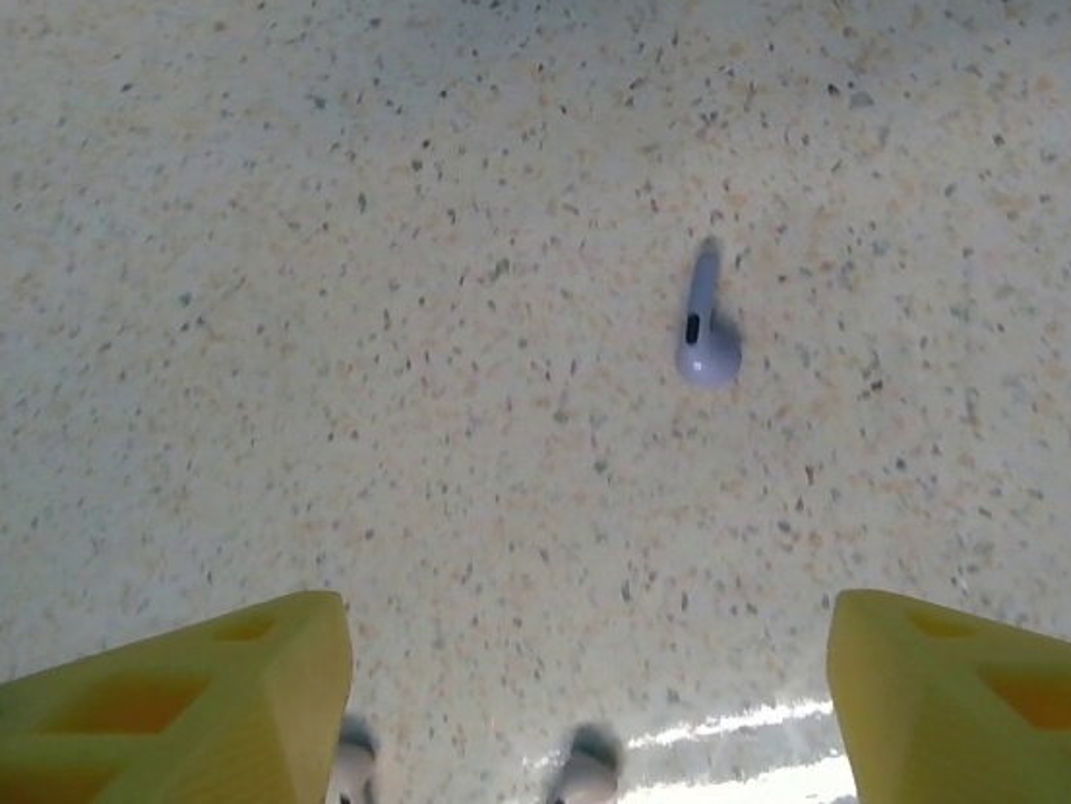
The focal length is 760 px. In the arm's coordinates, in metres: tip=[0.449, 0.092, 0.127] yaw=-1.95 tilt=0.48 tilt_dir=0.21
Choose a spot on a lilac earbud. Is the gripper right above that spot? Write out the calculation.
Lilac earbud: pixel (709, 353)
Spot straight below the gripper: (702, 449)
Error right in the image ≈ 0.004 m
Error up in the image ≈ 0.026 m
Image right, in the arm's axes = (cos(yaw), sin(yaw)) = (cos(-1.95), sin(-1.95)) = (-0.370, -0.929)
Image up, in the arm's axes = (-sin(yaw), cos(yaw)) = (0.929, -0.370)
Move = error right × image right + error up × image up = 0.004 × (-0.370, -0.929) + 0.026 × (0.929, -0.370) = (0.023, -0.013) m
Target = tip + move = (0.449, 0.092) + (0.023, -0.013) = (0.472, 0.079) m
Length of the move = √(0.023² + (-0.013)²) = 0.026 m
Lined up (within 0.02 m)? 0.026 ≥ 0.02, so no
